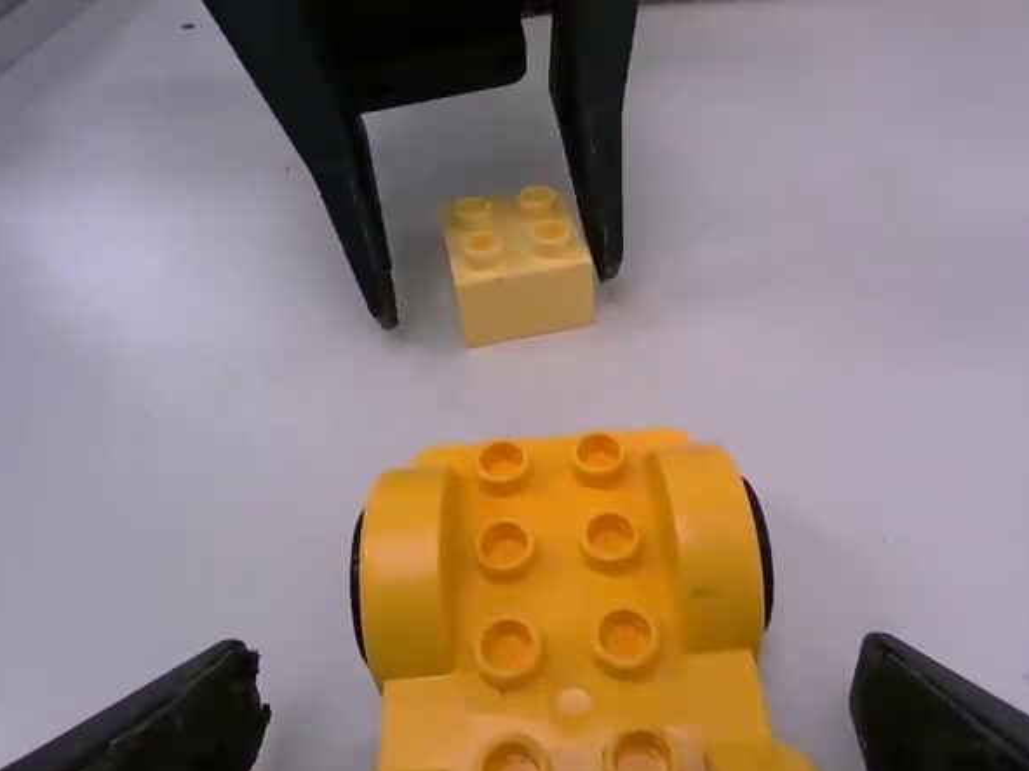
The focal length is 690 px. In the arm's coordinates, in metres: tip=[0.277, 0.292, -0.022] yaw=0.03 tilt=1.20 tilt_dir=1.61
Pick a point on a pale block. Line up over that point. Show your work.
Pale block: at (519, 268)
Spot straight below the gripper: (555, 676)
Offset right in the picture ≈ -0.007 m
Offset up in the picture ≈ 0.092 m
Picture right, in the arm's axes = (cos(yaw), sin(yaw)) = (cos(0.03), sin(0.03)) = (1.000, 0.030)
Picture up, in the arm's axes = (-sin(yaw), cos(yaw)) = (-0.030, 1.000)
Move = offset right * picture right + offset up * picture up = -0.007 * (1.000, 0.030) + 0.092 * (-0.030, 1.000) = (-0.010, 0.092) m
Target = tip + move = (0.277, 0.292) + (-0.010, 0.092) = (0.267, 0.384) m
Distance to move = sqrt((-0.010)^2 + 0.092^2) = 0.093 m
Lined up before the move (within 0.02 m)? 0.093 >= 0.02, so no
